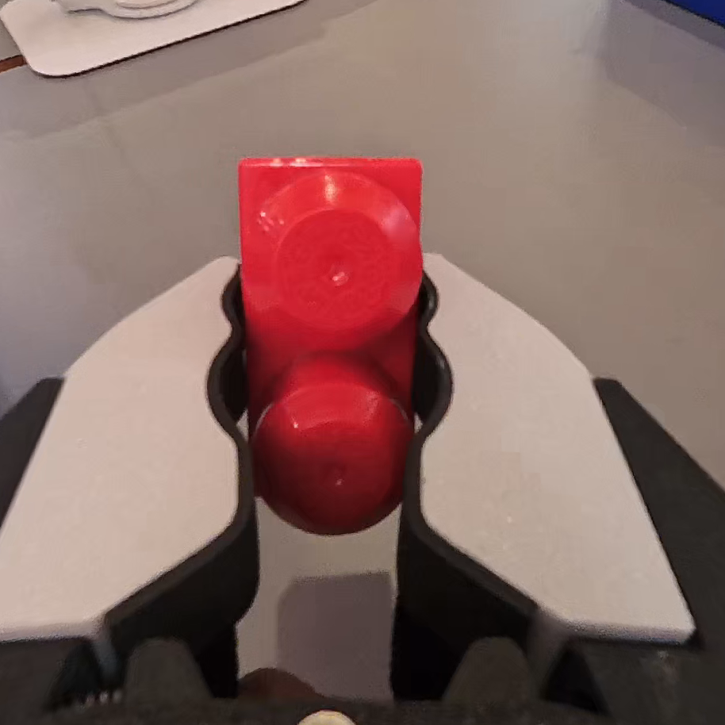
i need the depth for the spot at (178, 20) 46.8 cm
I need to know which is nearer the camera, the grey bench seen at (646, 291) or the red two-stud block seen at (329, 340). the red two-stud block
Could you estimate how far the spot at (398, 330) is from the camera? 11.0 cm
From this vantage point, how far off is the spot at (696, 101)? 37.7 cm
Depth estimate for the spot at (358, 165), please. 10.4 cm
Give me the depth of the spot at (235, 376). 10.1 cm
